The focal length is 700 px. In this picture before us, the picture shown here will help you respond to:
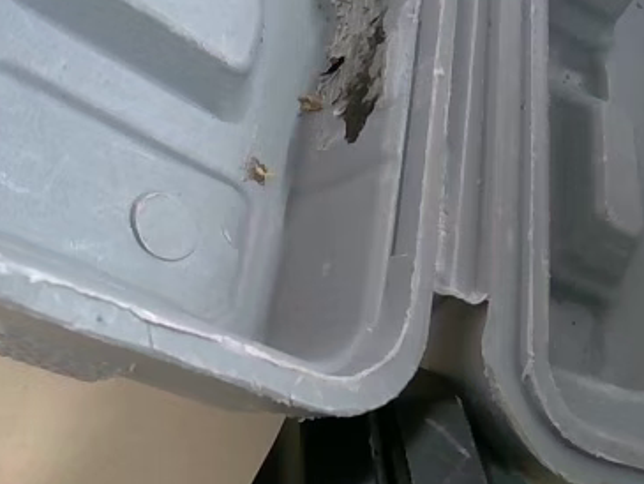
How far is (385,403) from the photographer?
0.231ft

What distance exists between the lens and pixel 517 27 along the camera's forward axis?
101 mm

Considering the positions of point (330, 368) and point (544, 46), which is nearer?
point (330, 368)

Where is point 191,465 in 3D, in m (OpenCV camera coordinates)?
(-0.017, 0.028, 0.086)

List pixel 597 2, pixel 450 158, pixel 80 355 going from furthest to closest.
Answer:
1. pixel 597 2
2. pixel 450 158
3. pixel 80 355

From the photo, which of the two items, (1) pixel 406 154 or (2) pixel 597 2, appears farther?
(2) pixel 597 2

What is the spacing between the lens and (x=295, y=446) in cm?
7.0

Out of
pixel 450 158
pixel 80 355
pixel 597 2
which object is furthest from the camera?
pixel 597 2

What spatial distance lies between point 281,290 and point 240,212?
12mm

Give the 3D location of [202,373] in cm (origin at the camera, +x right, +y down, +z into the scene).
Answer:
(-1.0, 1.1, 5.9)

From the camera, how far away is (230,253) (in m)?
0.092

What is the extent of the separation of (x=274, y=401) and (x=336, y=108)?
1.68 inches

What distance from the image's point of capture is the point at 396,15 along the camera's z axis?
9.0 cm

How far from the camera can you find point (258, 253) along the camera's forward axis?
9.3 centimetres

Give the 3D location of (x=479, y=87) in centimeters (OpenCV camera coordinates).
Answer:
(2.1, -2.0, 9.5)

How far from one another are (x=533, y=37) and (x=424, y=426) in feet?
0.190

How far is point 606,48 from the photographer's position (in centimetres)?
14.0

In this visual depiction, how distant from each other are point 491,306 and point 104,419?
0.049 meters

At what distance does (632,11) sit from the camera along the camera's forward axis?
15.0 cm

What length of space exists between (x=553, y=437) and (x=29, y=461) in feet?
0.205

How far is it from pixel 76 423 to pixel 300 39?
61 mm

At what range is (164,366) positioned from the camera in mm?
60

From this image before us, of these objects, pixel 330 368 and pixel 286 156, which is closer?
pixel 330 368
